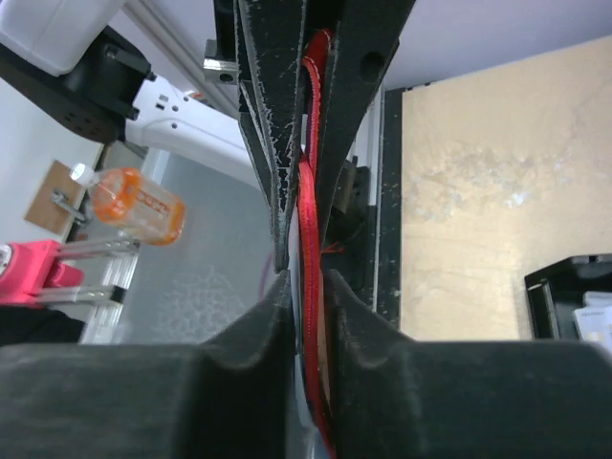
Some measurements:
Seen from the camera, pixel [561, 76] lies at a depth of 51 cm.
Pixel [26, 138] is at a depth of 228 cm.
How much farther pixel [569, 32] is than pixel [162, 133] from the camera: 16 cm.
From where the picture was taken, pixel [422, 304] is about 47 cm away.
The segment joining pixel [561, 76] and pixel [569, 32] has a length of 9 cm.
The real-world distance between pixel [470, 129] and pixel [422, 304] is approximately 27 cm.
